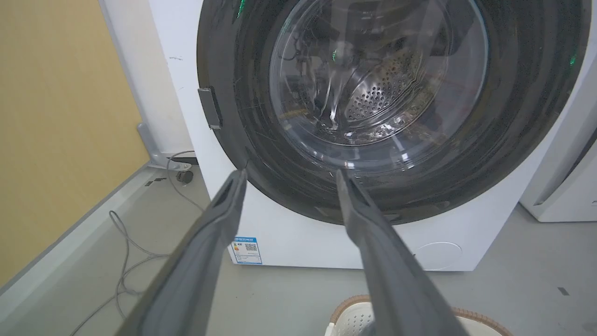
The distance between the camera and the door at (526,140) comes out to 30.6 cm.
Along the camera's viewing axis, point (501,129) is 31.1 cm out.
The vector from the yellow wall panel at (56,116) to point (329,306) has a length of 93.9 cm.
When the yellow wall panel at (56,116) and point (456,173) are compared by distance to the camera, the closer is point (456,173).
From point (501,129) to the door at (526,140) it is 3.9 cm.
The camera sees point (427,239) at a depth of 48.6 cm.
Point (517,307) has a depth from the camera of 48.3 cm.
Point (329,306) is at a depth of 52.1 cm.
